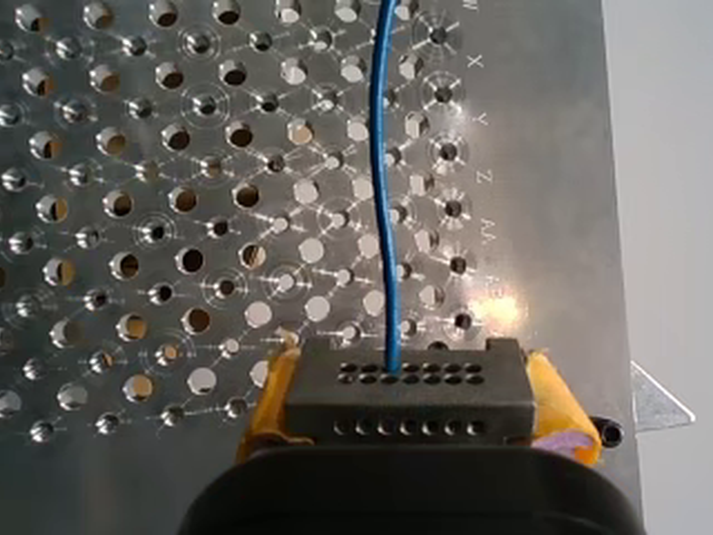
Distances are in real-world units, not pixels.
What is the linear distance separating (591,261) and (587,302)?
1.5 cm

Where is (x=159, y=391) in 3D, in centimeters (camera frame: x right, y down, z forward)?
(-6.4, 4.1, 22.4)

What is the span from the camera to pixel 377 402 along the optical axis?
4.10 inches

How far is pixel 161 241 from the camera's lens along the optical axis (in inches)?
8.84

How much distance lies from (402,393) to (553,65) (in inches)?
6.85

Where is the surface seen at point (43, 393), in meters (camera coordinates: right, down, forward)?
(-0.099, 0.040, 0.220)

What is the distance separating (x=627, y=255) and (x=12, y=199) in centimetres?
21.9

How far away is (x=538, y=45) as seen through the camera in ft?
0.784

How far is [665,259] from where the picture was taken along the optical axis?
260mm

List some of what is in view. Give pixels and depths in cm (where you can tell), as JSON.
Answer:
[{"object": "cable", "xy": [382, 188]}, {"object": "black connector", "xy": [408, 391], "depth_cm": 10.7}]

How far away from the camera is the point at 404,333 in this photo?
0.765 ft

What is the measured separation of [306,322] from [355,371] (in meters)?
0.116

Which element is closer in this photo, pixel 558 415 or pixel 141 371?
pixel 558 415

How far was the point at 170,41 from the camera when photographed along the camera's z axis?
226 mm

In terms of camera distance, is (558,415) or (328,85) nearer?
(558,415)

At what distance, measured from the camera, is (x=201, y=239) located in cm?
22.6

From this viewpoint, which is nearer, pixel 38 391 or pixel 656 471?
pixel 38 391

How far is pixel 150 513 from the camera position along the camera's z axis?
223 millimetres
